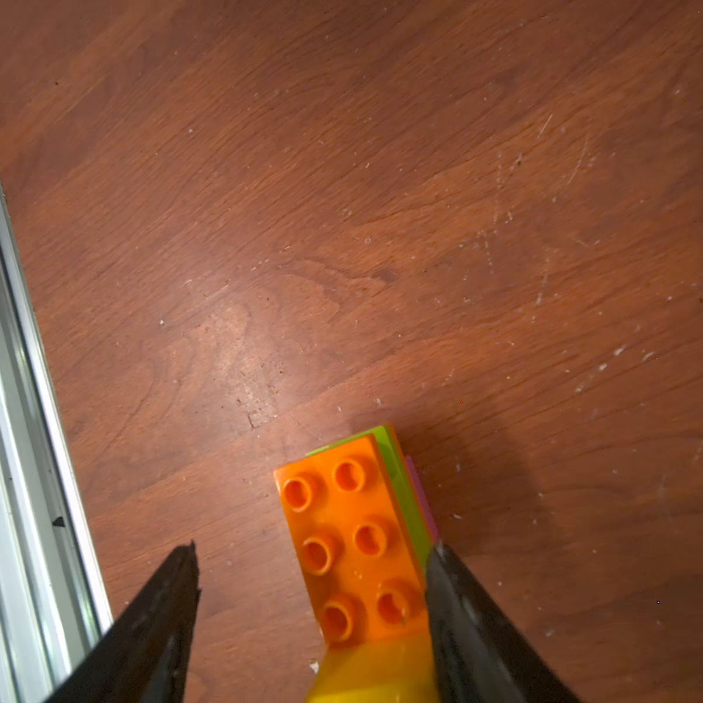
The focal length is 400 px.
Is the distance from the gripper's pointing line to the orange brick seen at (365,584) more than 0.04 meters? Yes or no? no
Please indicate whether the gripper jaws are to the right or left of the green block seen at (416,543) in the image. left
